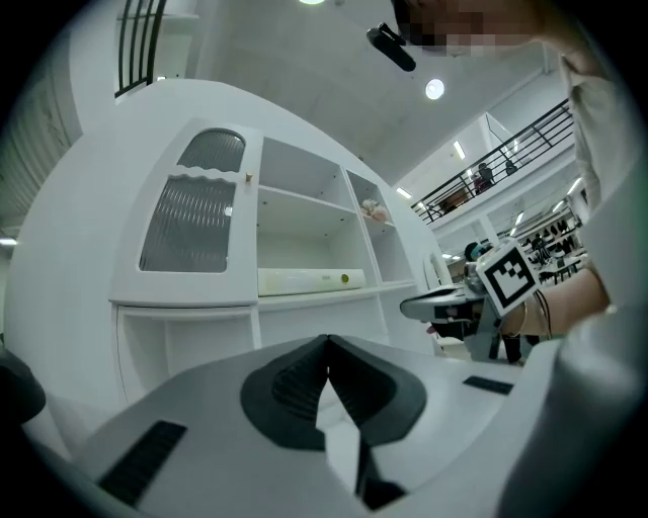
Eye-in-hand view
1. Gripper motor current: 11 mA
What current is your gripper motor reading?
My gripper motor current reads 11 mA.
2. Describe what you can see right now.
A white cabinet with open shelves and a ribbed-glass door stands in a bright indoor space, with a person and a device bearing a square marker on the right and a gripper in the foreground.
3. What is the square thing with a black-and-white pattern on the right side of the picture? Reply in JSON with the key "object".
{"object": "fiducial marker"}
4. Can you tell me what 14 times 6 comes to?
14 times 6 is 84.
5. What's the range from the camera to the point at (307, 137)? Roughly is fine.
In this image, the depth of the point at (307, 137) is roughly 116 centimetres.
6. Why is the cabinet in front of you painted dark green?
The cabinet isn't dark green; it's white.
